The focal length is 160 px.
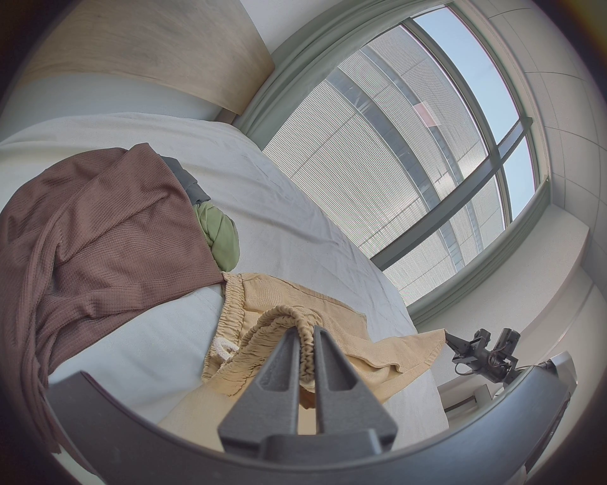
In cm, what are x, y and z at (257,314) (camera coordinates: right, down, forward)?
(-6.0, 9.3, 19.9)

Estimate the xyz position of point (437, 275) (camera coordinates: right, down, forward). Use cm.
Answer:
(140.4, 34.5, 141.4)

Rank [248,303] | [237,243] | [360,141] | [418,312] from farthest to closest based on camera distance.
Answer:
[418,312] > [360,141] > [237,243] > [248,303]

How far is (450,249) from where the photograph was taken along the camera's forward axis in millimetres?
1281

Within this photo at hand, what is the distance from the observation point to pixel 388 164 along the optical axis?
106.9 centimetres

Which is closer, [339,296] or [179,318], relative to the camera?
[179,318]

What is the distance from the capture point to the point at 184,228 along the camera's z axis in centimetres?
18.9

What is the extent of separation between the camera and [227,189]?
39.2cm

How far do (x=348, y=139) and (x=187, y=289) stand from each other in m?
1.233

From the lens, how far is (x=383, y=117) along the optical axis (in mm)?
915

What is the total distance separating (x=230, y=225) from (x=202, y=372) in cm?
21.9

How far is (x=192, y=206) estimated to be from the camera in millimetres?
220

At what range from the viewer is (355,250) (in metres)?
1.059

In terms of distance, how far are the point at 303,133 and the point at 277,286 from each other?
43.50 inches

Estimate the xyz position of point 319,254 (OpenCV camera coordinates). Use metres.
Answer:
(0.057, 0.041, 0.567)

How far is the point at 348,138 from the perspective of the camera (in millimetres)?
1003

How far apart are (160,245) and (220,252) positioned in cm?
9.0

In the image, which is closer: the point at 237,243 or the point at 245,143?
the point at 237,243

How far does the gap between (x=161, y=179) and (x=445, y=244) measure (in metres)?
1.896

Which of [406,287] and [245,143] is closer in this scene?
[245,143]

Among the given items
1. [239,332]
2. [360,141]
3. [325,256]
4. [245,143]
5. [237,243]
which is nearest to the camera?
[239,332]

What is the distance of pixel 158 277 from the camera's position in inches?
5.21

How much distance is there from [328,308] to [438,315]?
1954 millimetres
